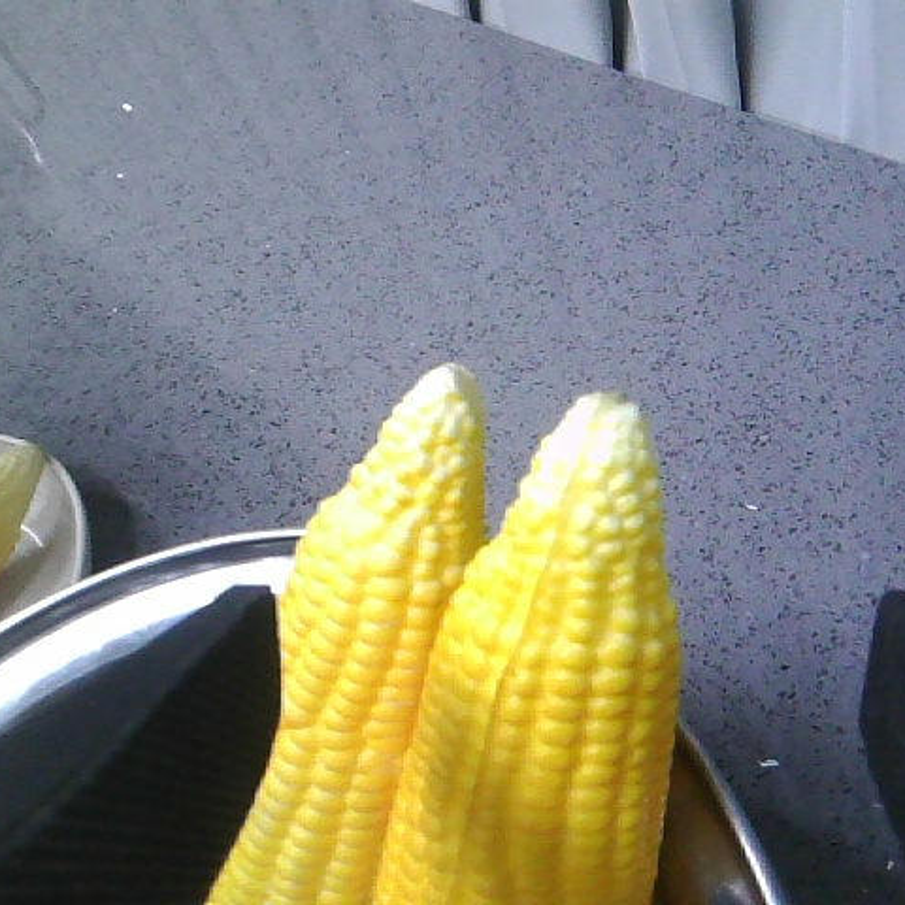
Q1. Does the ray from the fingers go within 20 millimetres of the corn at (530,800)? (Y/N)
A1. N

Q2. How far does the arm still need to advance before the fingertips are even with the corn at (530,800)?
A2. 11 millimetres forward.

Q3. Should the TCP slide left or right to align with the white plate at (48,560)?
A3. Looks like left.

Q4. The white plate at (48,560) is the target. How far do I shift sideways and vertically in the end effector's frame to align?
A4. Go 223 millimetres left and 126 millimetres down.

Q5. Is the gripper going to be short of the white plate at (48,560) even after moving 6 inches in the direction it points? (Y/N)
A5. Y

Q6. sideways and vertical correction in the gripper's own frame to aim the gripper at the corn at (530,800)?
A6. Move 8 millimetres left and 33 millimetres down.

